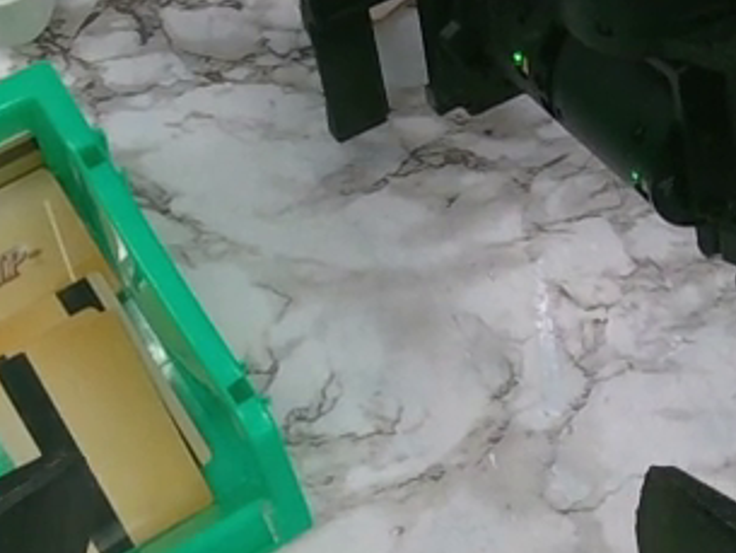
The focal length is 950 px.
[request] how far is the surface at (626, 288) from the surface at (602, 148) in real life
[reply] I get 17.7 centimeters.
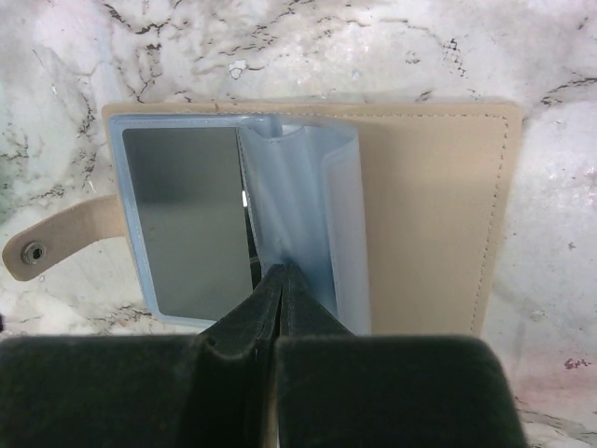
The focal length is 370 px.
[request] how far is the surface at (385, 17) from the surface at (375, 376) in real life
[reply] I get 10.9 centimeters.
